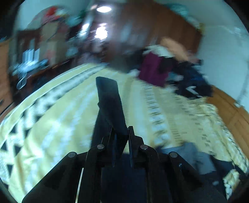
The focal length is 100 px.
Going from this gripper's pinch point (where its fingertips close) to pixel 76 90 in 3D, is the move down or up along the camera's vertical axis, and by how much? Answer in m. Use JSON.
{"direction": "up", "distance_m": 0.105}

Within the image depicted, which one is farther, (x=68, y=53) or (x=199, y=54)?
(x=199, y=54)

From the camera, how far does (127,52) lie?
5.270 feet

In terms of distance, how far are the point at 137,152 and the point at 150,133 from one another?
13.14 inches

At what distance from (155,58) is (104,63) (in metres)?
0.89

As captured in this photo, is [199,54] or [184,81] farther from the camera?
[199,54]

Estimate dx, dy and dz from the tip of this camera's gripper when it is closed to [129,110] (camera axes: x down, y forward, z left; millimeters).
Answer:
(-2, 340, -27)

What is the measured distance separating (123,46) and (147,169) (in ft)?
6.18

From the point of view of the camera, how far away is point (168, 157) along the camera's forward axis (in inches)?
2.51

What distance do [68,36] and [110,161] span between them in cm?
170.6

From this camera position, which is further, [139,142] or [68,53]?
[68,53]

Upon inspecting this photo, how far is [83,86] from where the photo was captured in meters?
0.50

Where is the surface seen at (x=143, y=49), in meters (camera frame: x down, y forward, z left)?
(-0.928, 1.437, -0.328)

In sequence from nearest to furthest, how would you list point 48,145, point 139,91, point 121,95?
point 48,145 → point 121,95 → point 139,91

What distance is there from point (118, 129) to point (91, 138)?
7.97 inches

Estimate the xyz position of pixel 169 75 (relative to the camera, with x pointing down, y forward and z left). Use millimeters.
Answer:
(-455, 1373, -733)

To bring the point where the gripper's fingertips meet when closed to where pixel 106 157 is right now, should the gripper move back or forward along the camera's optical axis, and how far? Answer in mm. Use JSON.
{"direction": "back", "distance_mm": 62}

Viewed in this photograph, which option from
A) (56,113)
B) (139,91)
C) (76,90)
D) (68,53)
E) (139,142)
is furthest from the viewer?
(68,53)

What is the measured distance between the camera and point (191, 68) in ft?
4.19

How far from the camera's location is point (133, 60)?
1.36 metres

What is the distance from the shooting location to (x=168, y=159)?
0.06 metres

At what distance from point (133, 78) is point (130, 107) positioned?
637mm

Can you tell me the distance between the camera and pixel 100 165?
6.3 cm

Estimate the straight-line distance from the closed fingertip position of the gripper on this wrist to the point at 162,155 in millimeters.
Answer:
71

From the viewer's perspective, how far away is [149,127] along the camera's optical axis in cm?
41.6

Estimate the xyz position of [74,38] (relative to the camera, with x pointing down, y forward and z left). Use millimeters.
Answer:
(-1208, 1286, 906)

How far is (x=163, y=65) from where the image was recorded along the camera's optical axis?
1.25m
